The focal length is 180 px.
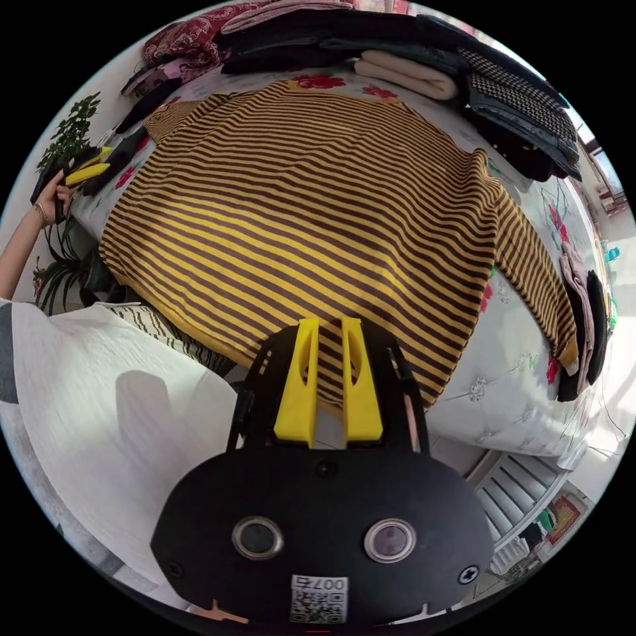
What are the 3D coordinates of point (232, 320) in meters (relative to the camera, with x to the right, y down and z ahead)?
(-0.072, -0.003, 0.144)

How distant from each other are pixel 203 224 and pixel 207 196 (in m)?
0.038

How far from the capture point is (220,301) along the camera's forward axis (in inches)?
5.66

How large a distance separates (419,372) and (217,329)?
0.578 feet

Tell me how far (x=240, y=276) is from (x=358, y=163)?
0.164 metres

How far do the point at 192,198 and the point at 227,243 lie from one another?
8.5 cm

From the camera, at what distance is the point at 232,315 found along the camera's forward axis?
0.473 ft

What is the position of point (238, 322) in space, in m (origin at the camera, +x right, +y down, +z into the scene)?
(-0.066, -0.002, 0.144)

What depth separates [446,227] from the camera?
0.463 ft

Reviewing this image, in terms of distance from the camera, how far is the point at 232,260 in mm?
143

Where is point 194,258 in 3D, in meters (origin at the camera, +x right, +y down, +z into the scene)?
(-0.115, -0.060, 0.142)

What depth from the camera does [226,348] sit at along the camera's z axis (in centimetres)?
14.7

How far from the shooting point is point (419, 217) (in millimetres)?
148

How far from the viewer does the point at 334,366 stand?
141mm

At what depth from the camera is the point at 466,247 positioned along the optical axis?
13.7cm

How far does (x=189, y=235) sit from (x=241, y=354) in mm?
126

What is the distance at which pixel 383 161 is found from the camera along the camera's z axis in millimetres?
144

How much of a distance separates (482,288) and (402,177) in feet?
0.443
